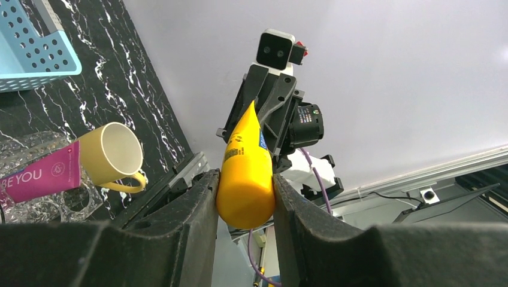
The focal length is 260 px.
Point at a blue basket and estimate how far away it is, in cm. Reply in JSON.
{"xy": [39, 60], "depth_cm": 37.2}
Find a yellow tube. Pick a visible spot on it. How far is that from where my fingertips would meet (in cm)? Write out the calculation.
Where the fingertips would meet: at (245, 176), depth ≈ 14.9 cm
Yellow tube: at (245, 197), depth ≈ 11.7 cm
Ahead = object depth - fingertip depth = 11.7 - 14.9 = -3.2 cm
Right of the fingertips ≈ 0.1 cm
Down from the fingertips ≈ 0.5 cm
Distance = √(ahead² + right² + down²) = √((-3.2)² + 0.1² + 0.5²) = 3.2 cm
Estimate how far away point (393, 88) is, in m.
0.742
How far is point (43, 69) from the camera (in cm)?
37.6
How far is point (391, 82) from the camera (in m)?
0.738
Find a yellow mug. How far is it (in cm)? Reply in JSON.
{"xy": [110, 146], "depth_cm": 39.6}
